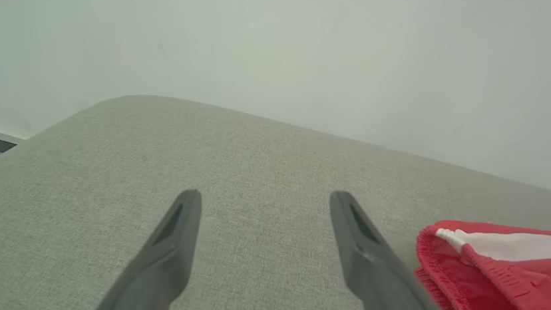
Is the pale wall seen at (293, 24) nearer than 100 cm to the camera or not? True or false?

true

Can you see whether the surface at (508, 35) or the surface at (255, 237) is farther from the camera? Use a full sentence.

Between the surface at (255, 237) and the surface at (508, 35), the one that lies farther from the camera is the surface at (508, 35).

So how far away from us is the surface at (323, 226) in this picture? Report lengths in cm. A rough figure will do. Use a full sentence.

The surface at (323, 226) has a depth from the camera of 27 cm.

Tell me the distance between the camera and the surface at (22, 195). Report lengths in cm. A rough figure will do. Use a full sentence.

In this image, the depth of the surface at (22, 195) is roughly 25 cm.

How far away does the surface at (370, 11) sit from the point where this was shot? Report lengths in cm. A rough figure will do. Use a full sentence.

From where the picture was taken, the surface at (370, 11) is about 57 cm away.

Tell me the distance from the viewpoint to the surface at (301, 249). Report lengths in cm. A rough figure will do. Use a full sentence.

The distance between the lens and the surface at (301, 249) is 24 cm.

